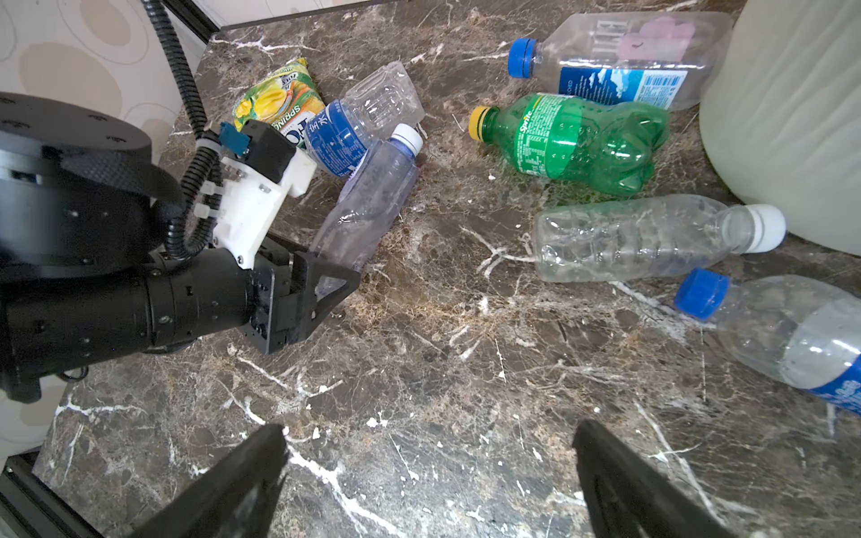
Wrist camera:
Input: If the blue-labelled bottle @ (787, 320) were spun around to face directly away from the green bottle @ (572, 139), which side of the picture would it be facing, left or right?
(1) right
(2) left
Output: 1
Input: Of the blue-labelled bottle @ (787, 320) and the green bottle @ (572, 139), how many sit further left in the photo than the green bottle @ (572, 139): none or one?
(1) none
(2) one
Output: 1
